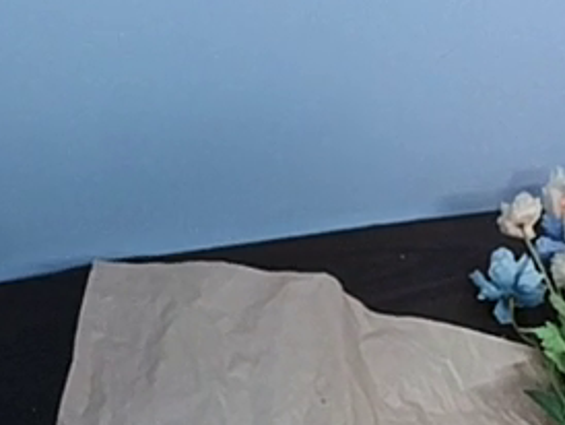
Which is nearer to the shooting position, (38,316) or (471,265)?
(38,316)

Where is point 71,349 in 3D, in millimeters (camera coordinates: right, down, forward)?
(-159, 100, 496)

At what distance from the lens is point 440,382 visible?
525mm

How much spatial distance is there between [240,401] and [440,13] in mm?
357

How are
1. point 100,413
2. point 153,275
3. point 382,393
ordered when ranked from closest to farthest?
point 100,413, point 382,393, point 153,275

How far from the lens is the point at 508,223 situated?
629mm

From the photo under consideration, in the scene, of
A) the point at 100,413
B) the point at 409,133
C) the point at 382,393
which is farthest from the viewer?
the point at 409,133

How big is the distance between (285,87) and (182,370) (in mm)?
238

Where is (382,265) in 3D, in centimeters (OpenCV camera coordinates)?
(9.2, 4.8, 63.3)

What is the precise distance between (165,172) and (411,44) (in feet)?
0.764

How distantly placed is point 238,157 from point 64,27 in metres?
0.189

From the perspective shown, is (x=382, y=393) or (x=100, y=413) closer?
(x=100, y=413)

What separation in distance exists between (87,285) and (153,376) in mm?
105

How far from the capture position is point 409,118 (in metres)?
0.628

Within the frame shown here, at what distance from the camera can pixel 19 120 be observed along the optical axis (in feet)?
1.588

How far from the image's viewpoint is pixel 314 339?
53.4 centimetres

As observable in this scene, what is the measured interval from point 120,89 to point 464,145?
34.8cm

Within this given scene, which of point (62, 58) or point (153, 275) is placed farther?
point (153, 275)

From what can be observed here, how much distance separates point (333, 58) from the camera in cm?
55.8

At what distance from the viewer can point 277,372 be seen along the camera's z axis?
50.5 centimetres

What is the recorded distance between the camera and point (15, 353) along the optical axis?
48.3 centimetres

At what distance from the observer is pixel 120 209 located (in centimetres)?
56.6

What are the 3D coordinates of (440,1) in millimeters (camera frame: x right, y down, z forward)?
(131, -181, 560)
